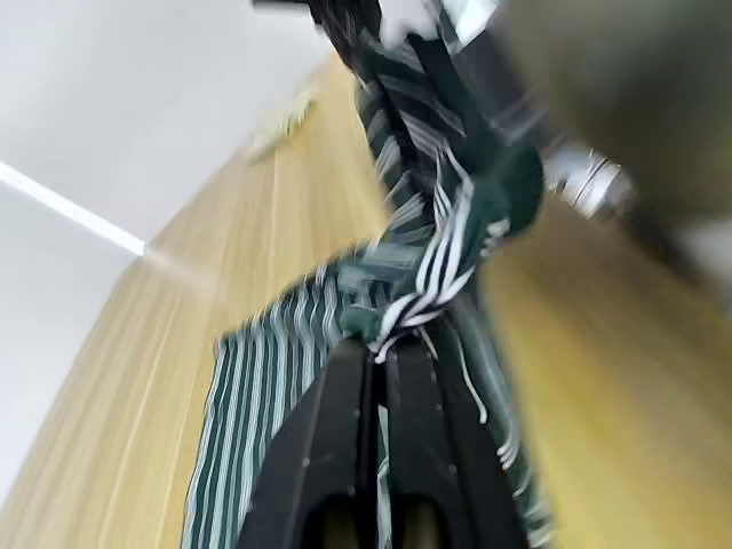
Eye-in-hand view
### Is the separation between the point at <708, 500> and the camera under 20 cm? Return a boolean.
true

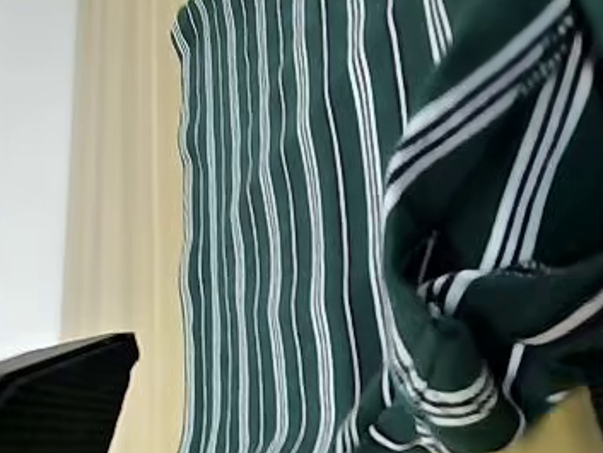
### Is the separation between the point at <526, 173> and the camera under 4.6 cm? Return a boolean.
false

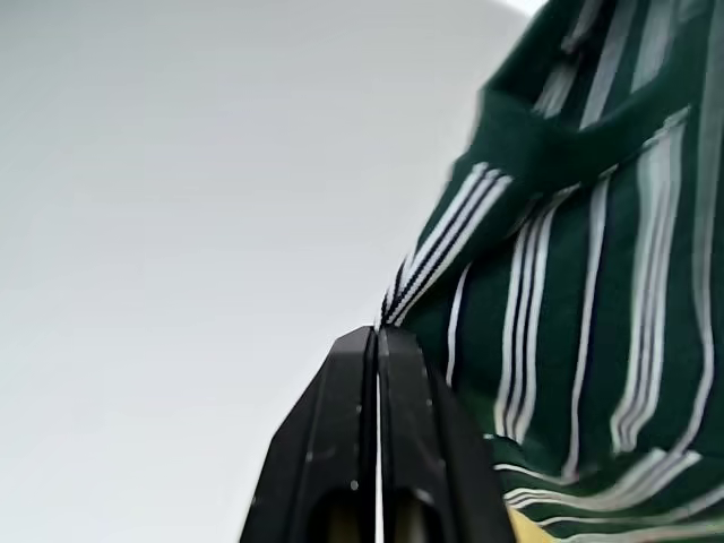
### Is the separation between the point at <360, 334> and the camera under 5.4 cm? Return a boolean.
false

